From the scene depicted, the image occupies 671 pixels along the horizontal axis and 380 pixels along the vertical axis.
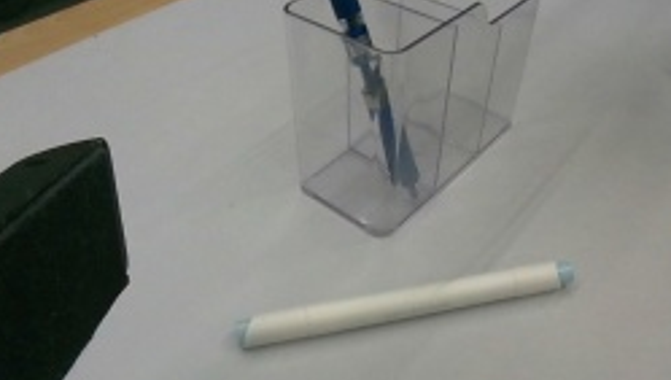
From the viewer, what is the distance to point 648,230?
0.920 feet

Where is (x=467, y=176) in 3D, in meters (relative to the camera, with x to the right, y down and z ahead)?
(0.072, -0.007, 0.313)

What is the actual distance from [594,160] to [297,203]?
166mm

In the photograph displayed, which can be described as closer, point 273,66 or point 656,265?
point 656,265

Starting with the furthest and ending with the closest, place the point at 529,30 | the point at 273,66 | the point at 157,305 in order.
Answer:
the point at 273,66 > the point at 529,30 > the point at 157,305

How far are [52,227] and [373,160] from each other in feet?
0.637

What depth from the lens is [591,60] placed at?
0.396 meters

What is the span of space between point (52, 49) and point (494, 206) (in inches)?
14.22

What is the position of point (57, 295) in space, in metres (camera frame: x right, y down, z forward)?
(-0.032, 0.012, 0.069)

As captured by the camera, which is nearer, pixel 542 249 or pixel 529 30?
pixel 542 249

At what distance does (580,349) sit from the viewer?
235 millimetres

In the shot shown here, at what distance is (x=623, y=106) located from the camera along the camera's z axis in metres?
0.357

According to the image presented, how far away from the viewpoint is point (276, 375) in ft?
0.762

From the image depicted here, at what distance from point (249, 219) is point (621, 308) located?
0.583ft

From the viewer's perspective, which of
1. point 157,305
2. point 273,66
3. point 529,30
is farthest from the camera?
point 273,66

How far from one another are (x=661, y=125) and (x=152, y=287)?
0.981 ft

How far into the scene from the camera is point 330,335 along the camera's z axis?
0.802 feet

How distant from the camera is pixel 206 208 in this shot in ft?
0.992

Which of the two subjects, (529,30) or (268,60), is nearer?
(529,30)

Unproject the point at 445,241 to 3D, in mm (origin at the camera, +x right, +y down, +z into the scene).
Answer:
(54, 25, 280)

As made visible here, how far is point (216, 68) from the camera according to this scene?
0.401 metres

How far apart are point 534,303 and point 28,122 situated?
1.011ft

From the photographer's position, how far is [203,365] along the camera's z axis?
23.7 cm
